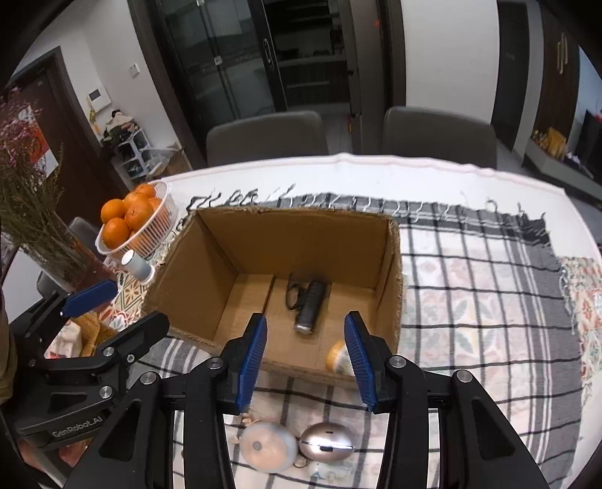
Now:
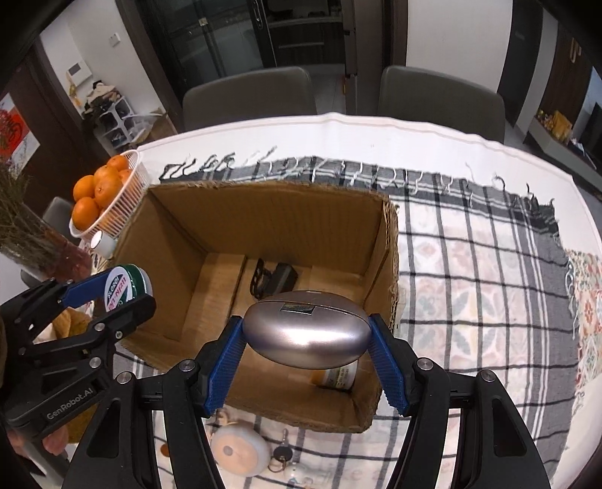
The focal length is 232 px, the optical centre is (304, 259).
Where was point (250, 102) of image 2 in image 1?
[269, 143]
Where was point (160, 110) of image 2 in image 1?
[176, 145]
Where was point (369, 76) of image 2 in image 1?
[373, 115]
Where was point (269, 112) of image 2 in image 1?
[286, 152]
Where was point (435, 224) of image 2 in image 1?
[435, 246]
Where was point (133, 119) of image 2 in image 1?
[150, 152]
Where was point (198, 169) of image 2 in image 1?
[225, 202]
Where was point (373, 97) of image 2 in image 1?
[377, 136]
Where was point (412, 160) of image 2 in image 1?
[413, 192]
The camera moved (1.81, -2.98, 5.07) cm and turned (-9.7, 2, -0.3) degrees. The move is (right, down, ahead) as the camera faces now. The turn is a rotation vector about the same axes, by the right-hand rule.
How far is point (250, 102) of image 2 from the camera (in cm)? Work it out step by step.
Same point in image 1: (269, 143)
Lens distortion: too large to triangulate
Depth by eye ≈ 46.8 cm
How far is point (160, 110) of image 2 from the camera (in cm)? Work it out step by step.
Same point in image 1: (176, 145)
Lens distortion: too large to triangulate
Depth by eye ≈ 117.9 cm
